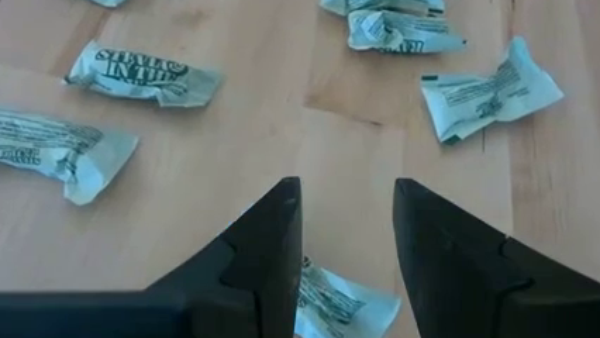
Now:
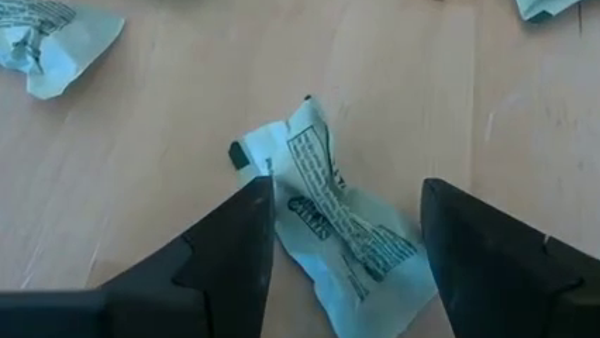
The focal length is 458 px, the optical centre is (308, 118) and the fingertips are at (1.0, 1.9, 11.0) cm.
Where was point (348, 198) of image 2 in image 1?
[308, 275]
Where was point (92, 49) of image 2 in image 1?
[114, 163]
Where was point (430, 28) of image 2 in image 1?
[370, 146]
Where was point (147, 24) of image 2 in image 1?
[155, 142]
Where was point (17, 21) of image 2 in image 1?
[61, 143]
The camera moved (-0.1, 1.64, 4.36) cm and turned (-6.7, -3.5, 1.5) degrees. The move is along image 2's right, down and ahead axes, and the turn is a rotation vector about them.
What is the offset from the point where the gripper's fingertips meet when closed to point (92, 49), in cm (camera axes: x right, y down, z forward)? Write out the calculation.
In image 1: (114, 163)
Lens distortion: small
Without the rotation = (114, 163) rotated by (6.7, 3.5, -1.5) degrees = (148, 113)
Disparity in y = 113 − 49 = 64 px
Pixels from centre = 113 − 118 = -5 px
Depth = (focal length × move down − pixels from centre × move ahead) / disparity = (458 × 1.64 − (-5) × 4.36) / 64 = (751.12 − (-21.8)) / 64 = 772.92 / 64 = 12.1 cm
Right of the camera = (x − centre x) × depth / focal length = (92 − 308) × 12.1 / 458 = -5.7 cm
Down from the camera = (y − centre y) × depth / focal length = (49 − 118) × 12.1 / 458 = -1.8 cm
Offset = (right, down, depth) − fingertips = (-5.7, -1.8, 12.1) − (1.0, 1.9, 11.0) = (-6.7, -3.7, 1.1) cm
Would closing now pinch that exact spot? no
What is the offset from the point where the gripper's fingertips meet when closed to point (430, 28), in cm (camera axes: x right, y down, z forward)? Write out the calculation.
In image 1: (370, 146)
Lens distortion: small
Without the rotation = (370, 146) rotated by (6.7, 3.5, -1.5) degrees = (399, 90)
Disparity in y = 90 − 28 = 62 px
Pixels from centre = 90 − 118 = -28 px
Depth = (focal length × move down − pixels from centre × move ahead) / disparity = (458 × 1.64 − (-28) × 4.36) / 62 = (751.12 − (-122.08)) / 62 = 873.2 / 62 = 14.1 cm
Right of the camera = (x − centre x) × depth / focal length = (430 − 308) × 14.1 / 458 = 3.8 cm
Down from the camera = (y − centre y) × depth / focal length = (28 − 118) × 14.1 / 458 = -2.8 cm
Offset = (right, down, depth) − fingertips = (3.8, -2.8, 14.1) − (1.0, 1.9, 11.0) = (2.8, -4.7, 3.1) cm
Would closing now pinch that exact spot? no
